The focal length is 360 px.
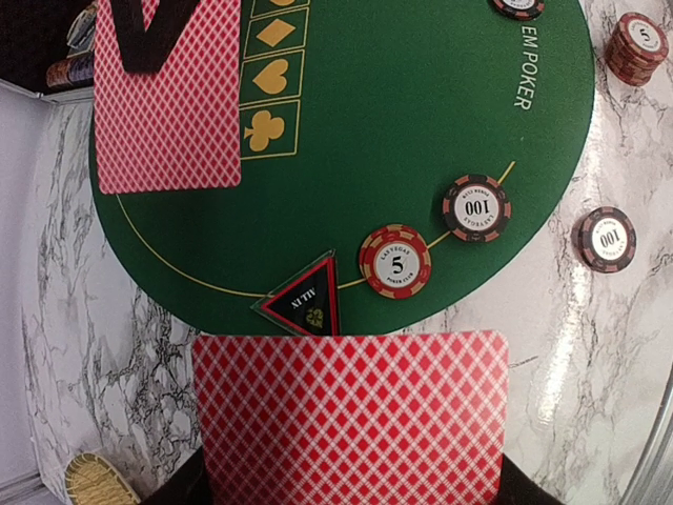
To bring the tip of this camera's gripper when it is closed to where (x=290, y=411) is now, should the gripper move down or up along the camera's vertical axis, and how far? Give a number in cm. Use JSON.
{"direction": "up", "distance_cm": 2.4}

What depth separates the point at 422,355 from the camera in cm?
6.0

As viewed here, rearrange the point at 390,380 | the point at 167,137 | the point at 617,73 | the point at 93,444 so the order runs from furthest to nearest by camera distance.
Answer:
the point at 93,444, the point at 617,73, the point at 167,137, the point at 390,380

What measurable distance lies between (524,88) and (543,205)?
79 millimetres

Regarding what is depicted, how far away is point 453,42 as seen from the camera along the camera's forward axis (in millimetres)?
207

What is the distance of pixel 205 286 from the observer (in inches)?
10.10

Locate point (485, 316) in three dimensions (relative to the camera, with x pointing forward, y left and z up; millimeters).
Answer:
(203, -86, -34)

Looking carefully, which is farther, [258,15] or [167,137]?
[258,15]

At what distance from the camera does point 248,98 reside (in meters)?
0.250

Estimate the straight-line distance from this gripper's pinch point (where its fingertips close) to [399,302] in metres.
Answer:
0.130

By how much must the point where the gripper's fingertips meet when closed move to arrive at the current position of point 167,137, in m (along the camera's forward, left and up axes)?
(0.017, 0.063, 0.096)

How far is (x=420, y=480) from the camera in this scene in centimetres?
5.8

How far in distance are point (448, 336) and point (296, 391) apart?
30mm

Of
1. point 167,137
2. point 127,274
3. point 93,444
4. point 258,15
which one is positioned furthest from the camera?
point 93,444

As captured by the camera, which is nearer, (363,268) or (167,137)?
(167,137)

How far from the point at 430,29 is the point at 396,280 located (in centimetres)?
17.8

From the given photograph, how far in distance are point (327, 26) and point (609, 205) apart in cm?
23.8

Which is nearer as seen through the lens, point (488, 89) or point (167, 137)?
point (167, 137)

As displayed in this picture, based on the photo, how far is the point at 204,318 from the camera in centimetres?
25.7

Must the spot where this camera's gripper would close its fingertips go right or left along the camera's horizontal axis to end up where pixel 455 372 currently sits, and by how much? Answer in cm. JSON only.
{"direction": "right", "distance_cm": 1.9}

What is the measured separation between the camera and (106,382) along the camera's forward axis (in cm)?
29.6

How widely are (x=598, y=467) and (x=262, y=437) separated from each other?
0.822 ft

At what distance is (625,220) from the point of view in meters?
0.169

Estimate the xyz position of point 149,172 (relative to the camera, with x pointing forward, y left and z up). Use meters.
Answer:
(0.116, 0.072, 0.033)

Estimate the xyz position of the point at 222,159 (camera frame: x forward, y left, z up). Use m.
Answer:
(0.114, 0.041, 0.034)

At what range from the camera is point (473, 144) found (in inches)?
8.04

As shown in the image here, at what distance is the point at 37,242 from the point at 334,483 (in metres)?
0.494
